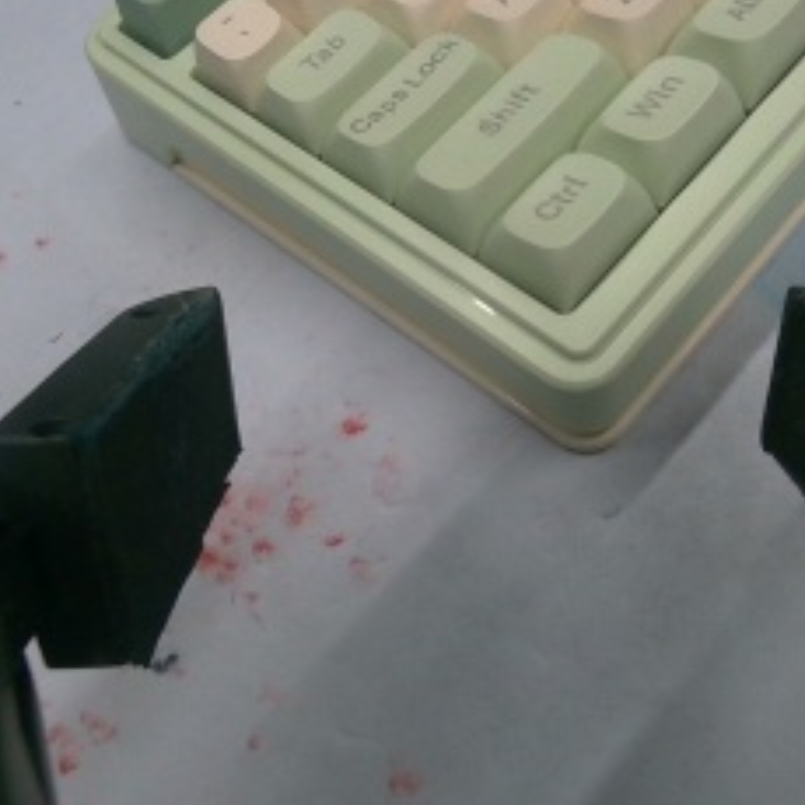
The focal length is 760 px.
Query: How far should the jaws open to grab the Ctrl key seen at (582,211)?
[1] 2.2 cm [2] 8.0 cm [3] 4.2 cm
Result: [1] 2.2 cm
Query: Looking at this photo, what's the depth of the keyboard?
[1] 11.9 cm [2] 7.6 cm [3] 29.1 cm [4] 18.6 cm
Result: [1] 11.9 cm
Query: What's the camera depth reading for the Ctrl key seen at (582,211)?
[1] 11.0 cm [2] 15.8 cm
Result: [1] 11.0 cm
